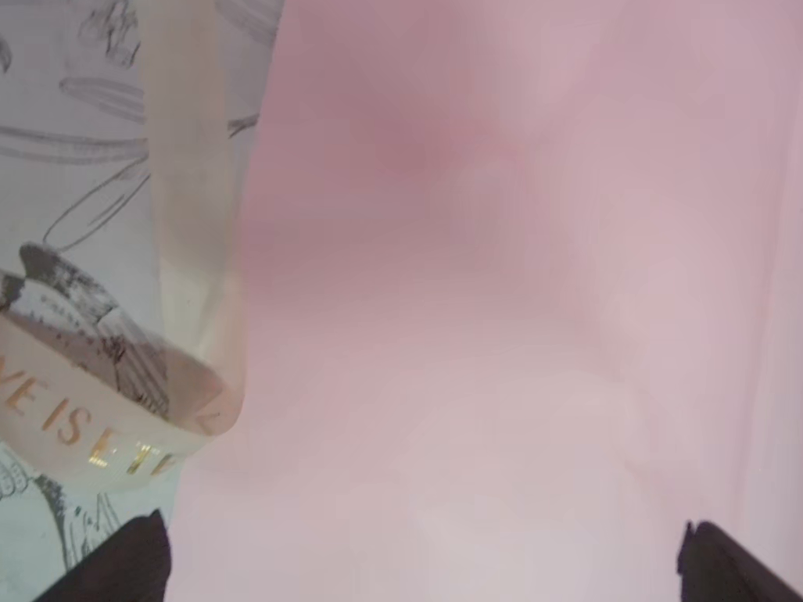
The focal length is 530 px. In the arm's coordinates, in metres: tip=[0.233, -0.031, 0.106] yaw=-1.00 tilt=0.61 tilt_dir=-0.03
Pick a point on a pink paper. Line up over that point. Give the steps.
Pink paper: at (681, 45)
Spot straight below the gripper: (311, 414)
Gap right in the picture ~ 0.170 m
Gap up in the picture ~ 0.145 m
Picture right, in the arm's axes = (cos(yaw), sin(yaw)) = (cos(-1.00), sin(-1.00)) = (0.540, -0.841)
Picture up, in the arm's axes = (-sin(yaw), cos(yaw)) = (0.841, 0.540)
Move = gap right * picture right + gap up * picture up = 0.170 * (0.540, -0.841) + 0.145 * (0.841, 0.540) = (0.214, -0.065) m
Goal = tip + move = (0.233, -0.031) + (0.214, -0.065) = (0.447, -0.096) m
Distance to move = sqrt(0.214**2 + (-0.065)**2) = 0.224 m
Lined up before moving (within 0.02 m)? 0.224 >= 0.02, so no
